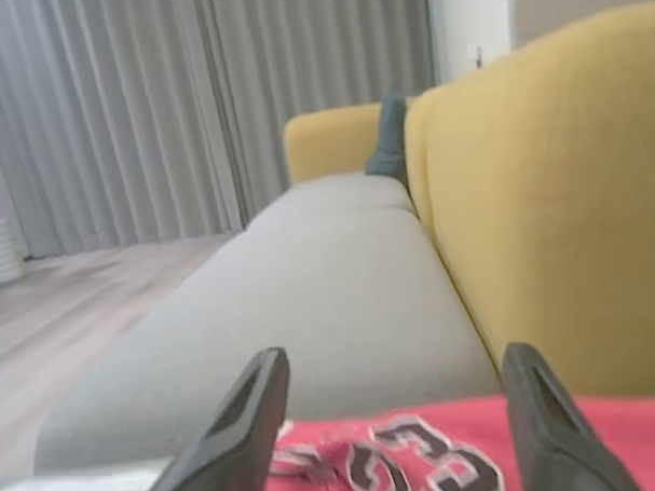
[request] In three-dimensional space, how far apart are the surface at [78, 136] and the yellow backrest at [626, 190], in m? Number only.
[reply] 4.01
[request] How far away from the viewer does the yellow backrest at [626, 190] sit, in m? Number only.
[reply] 0.44
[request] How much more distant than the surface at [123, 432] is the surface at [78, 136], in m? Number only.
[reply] 3.30
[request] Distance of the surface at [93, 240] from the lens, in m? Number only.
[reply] 4.02
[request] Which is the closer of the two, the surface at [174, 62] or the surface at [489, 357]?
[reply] surface at [489, 357]
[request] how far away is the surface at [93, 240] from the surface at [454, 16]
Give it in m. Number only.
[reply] 2.86
